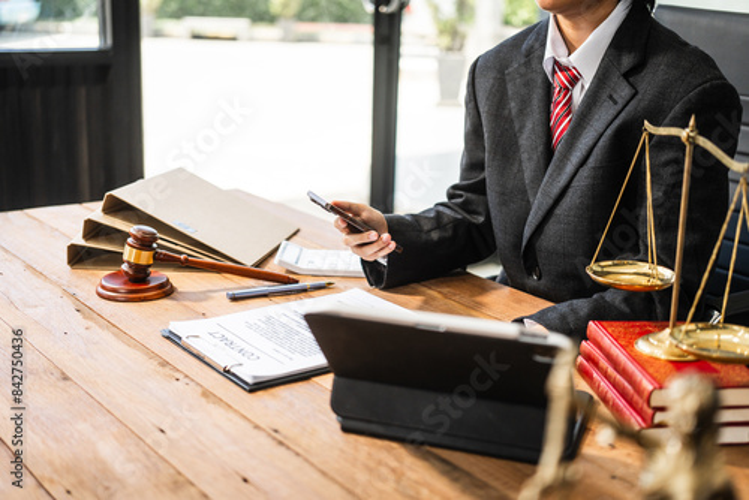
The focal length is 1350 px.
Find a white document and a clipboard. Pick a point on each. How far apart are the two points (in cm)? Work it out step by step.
White document: at (268, 337), depth ≈ 142.2 cm
Clipboard: at (234, 376), depth ≈ 133.5 cm
Gap across the image ≈ 4.3 cm
Depth gap = 142.2 - 133.5 = 8.7 cm
Distance = √(gap across the image² + depth gap²) = √(4.3² + 8.7²) = 9.7 cm
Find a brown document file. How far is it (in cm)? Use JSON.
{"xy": [182, 223], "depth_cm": 169.0}
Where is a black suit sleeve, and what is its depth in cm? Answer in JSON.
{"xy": [445, 219], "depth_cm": 174.2}
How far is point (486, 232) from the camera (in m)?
1.791
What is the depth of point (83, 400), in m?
1.285
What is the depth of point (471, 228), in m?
1.778
